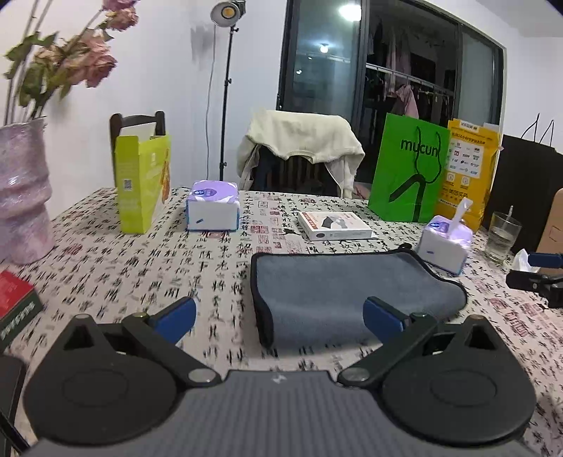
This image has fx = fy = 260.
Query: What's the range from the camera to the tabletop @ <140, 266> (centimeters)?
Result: roughly 34.9 cm
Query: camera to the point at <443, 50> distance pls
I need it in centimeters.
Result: roughly 240.8 cm
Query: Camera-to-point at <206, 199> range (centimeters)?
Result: roughly 44.8 cm
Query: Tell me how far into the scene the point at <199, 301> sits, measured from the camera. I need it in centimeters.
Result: roughly 30.4 cm
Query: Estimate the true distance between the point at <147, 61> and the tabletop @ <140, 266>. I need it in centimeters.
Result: roughly 96.1 cm
